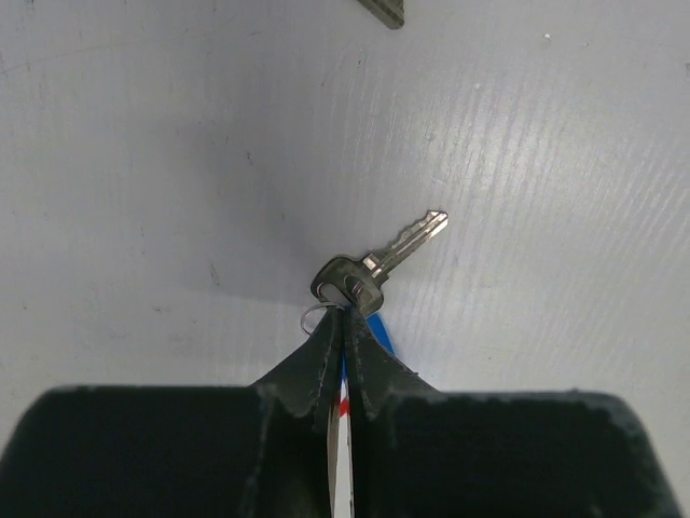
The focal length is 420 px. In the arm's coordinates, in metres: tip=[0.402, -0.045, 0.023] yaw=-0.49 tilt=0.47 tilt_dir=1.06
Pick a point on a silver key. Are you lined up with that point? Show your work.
Silver key: at (358, 280)
Where the gripper would land: (345, 304)
Gap right in the picture ≈ 0.005 m
Gap up in the picture ≈ 0.012 m
Picture right, in the arm's axes = (cos(yaw), sin(yaw)) = (cos(-0.49), sin(-0.49)) = (0.882, -0.471)
Picture up, in the arm's axes = (-sin(yaw), cos(yaw)) = (0.471, 0.882)
Move = gap right × picture right + gap up × picture up = 0.005 × (0.882, -0.471) + 0.012 × (0.471, 0.882) = (0.010, 0.008) m
New position = tip + move = (0.402, -0.045) + (0.010, 0.008) = (0.412, -0.037) m
Length of the move = √(0.010² + 0.008²) = 0.013 m
Lined up (within 0.02 m)? 0.013 < 0.02, so yes
